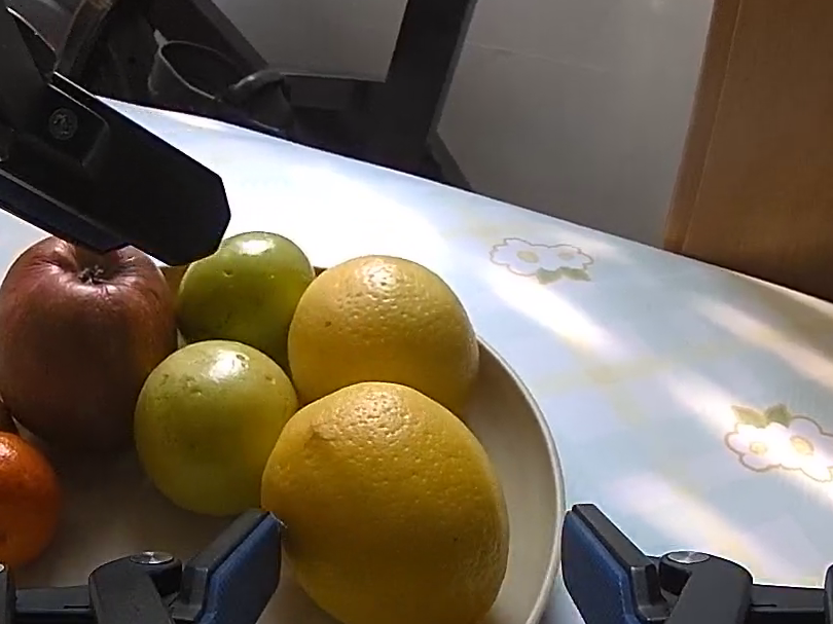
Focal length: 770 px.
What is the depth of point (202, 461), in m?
0.188
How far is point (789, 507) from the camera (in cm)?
22.5
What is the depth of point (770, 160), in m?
0.337
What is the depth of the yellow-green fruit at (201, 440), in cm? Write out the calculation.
Real size: about 4.6 cm
Edge pixels: (176, 504), (240, 343)
Size in pixels = sqrt((240 - 176)^2 + (504 - 343)^2) = 173 px
Distance = focal length * real size / size in pixels = 770 * 4.6 / 173 = 20.5 cm
